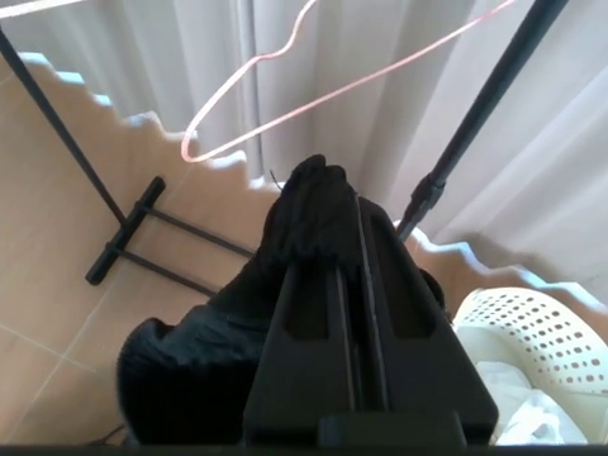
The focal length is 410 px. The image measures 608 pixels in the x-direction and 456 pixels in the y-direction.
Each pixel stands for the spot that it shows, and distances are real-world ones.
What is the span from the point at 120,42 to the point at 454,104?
0.898 m

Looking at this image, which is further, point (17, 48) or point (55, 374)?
point (17, 48)

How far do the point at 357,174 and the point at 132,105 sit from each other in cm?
80.5

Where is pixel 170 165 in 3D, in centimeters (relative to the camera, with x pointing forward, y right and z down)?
(143.9, -46.4, -21.8)

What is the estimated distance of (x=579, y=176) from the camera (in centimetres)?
86.8

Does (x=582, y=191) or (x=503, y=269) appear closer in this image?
(x=582, y=191)

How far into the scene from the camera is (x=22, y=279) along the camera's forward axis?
1.239 metres

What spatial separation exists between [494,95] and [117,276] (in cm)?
120.1

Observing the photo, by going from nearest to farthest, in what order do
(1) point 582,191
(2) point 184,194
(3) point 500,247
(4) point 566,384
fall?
(1) point 582,191, (4) point 566,384, (3) point 500,247, (2) point 184,194

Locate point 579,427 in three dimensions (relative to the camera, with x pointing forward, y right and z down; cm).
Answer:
(92.6, 63.7, 46.1)

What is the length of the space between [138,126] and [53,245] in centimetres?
50.7

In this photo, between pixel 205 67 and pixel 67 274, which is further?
pixel 67 274

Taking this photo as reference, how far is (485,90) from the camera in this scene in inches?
13.72

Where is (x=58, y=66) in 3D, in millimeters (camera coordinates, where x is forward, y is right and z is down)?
(1461, -866, -572)

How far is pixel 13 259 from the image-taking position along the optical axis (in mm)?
1262

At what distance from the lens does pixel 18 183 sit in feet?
4.505

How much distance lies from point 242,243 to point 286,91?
1.719ft

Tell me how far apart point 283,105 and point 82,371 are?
2.975 ft

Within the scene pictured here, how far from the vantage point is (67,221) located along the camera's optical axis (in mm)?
1328

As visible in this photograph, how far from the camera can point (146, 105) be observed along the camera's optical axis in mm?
1368

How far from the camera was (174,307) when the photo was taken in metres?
1.232

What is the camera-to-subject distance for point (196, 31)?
3.138ft

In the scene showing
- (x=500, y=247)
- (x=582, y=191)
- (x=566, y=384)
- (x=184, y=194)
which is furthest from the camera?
(x=184, y=194)
